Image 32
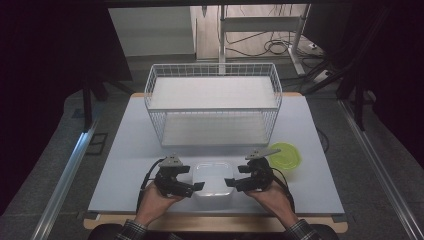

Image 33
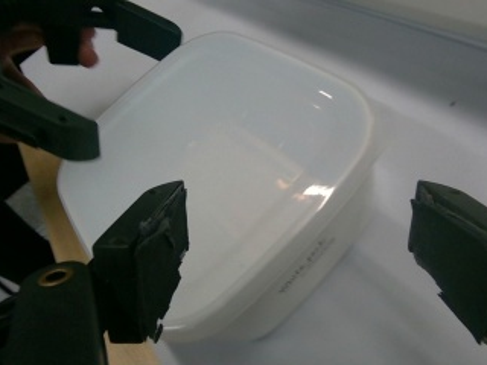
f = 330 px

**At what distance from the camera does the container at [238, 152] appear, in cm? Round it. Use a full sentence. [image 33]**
The range from the camera to the container at [238, 152] is 13 cm.

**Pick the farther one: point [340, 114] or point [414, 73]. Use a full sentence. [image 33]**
Of point [340, 114] and point [414, 73], the camera is farther from point [414, 73].

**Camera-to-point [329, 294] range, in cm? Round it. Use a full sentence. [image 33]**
The range from the camera to point [329, 294] is 15 cm.

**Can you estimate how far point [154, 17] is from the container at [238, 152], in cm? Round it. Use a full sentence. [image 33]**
A string stretched from the container at [238, 152] to point [154, 17] would measure 11 cm.

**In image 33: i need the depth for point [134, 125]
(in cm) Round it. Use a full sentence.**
Point [134, 125] appears at a camera distance of 16 cm.

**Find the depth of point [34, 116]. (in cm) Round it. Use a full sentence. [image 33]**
As far as I can tell, point [34, 116] is 13 cm from the camera.

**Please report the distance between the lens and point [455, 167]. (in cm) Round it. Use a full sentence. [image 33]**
Point [455, 167] appears at a camera distance of 15 cm.

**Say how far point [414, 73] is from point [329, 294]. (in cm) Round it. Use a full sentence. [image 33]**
Taking depth into account, point [414, 73] and point [329, 294] are 14 cm apart.

